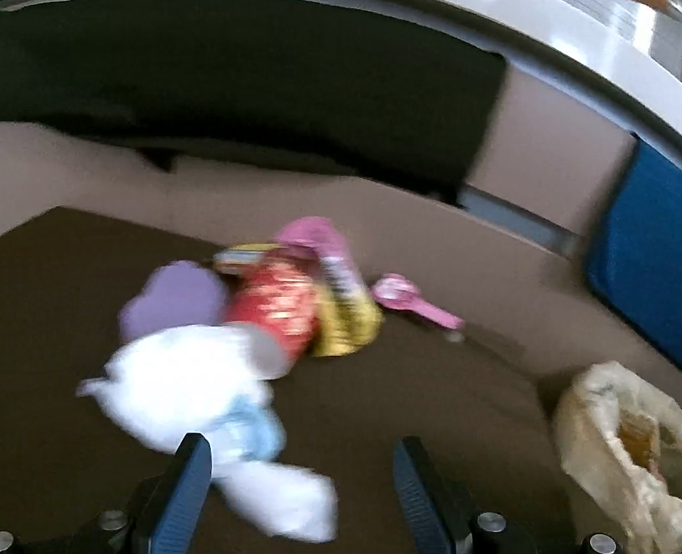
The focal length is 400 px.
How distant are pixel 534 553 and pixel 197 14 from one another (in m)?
0.427

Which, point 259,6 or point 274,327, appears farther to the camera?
point 259,6

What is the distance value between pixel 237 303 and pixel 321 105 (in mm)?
194

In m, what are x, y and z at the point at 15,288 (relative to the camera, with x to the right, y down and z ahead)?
(-0.272, -0.002, 0.258)

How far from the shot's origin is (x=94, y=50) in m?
0.315

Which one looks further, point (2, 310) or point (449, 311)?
point (449, 311)

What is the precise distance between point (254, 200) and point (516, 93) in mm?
279

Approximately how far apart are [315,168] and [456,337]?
0.212 meters

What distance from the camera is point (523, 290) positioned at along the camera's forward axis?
15.75 inches

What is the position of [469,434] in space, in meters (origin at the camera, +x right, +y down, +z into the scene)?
(0.098, 0.113, 0.272)

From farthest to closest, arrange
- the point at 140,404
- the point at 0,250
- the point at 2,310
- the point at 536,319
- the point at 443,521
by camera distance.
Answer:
the point at 536,319, the point at 0,250, the point at 2,310, the point at 140,404, the point at 443,521

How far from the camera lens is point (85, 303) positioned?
0.892 ft

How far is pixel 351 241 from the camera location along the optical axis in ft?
1.336

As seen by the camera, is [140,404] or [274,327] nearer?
[140,404]

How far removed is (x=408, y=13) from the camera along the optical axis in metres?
0.308

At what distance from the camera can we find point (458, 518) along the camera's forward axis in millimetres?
73

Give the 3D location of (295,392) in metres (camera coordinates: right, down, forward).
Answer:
(-0.030, 0.077, 0.260)

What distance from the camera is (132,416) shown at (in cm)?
15.8

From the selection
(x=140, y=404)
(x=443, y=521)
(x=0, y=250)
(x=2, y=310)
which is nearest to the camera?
(x=443, y=521)

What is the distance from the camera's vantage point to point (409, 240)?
15.68 inches

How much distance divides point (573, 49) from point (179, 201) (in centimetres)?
42.4

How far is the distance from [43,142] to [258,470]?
48.6 cm

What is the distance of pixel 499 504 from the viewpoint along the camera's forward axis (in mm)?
220
